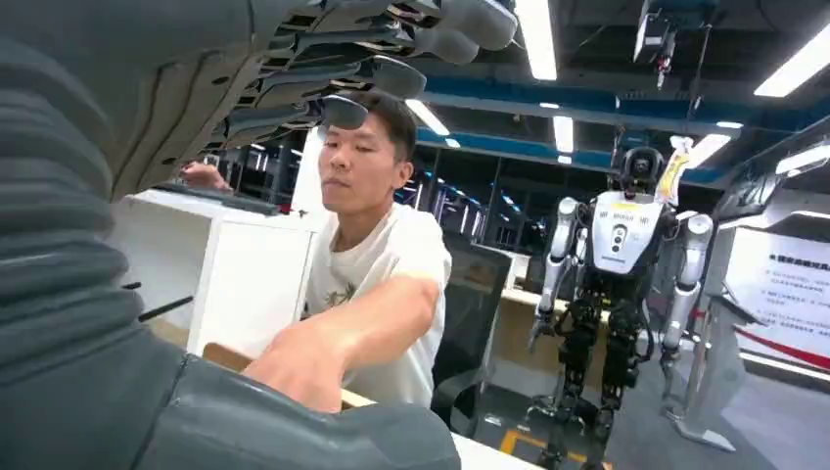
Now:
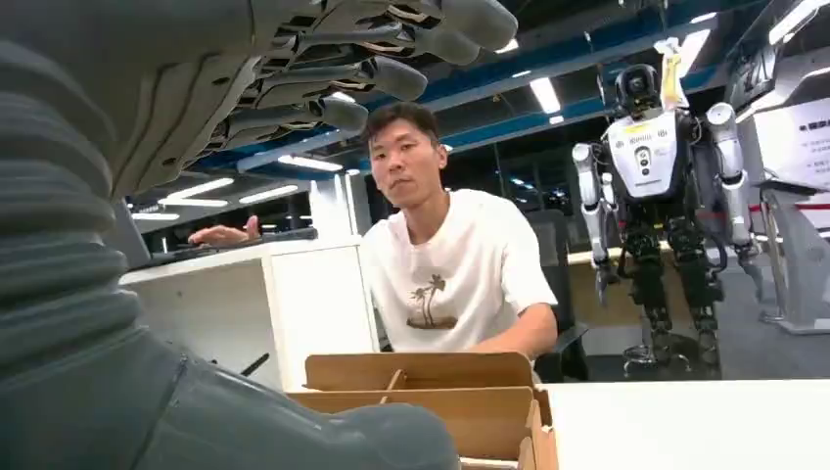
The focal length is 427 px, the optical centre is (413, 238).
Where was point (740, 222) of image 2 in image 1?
[676, 327]
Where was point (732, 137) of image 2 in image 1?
[701, 249]
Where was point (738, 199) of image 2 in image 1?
[684, 305]
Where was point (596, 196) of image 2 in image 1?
[565, 251]
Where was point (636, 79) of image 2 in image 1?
[643, 161]
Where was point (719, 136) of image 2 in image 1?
[691, 244]
